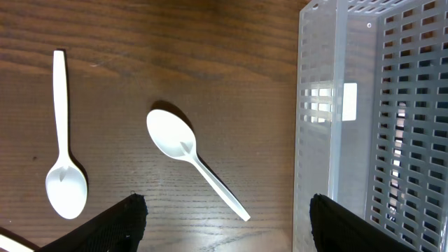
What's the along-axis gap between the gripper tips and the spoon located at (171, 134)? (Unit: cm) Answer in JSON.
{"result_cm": 13.9}
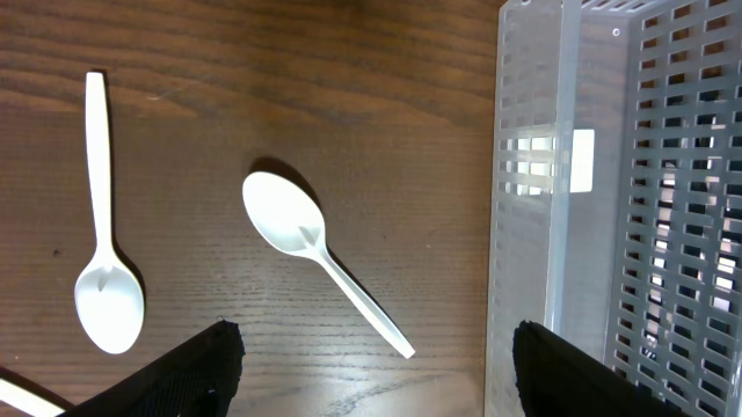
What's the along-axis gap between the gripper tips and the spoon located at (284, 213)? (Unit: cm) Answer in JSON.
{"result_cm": 13.9}
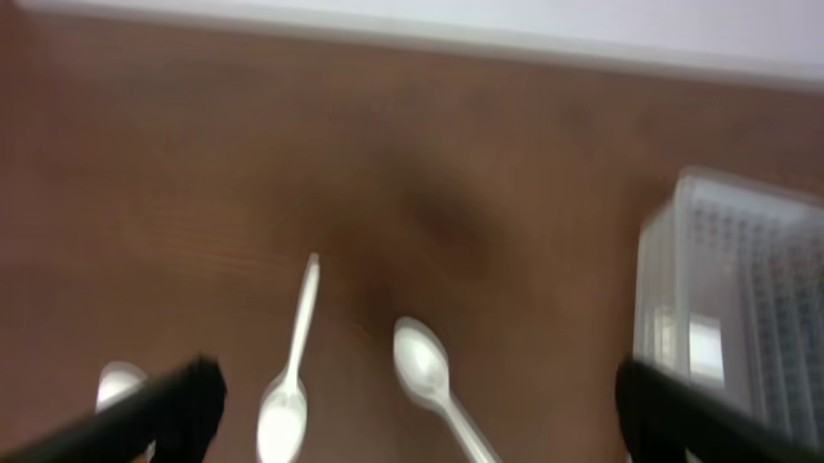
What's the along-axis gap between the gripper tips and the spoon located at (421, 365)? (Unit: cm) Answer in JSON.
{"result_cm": 19.6}
